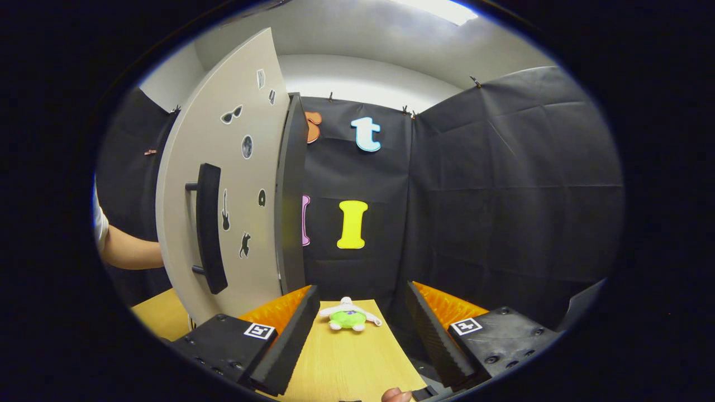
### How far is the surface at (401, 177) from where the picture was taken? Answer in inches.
38.6 in.

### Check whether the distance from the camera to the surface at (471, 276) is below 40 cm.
No.

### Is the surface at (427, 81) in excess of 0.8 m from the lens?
Yes.

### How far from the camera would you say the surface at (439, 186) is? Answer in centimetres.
82.9 cm.

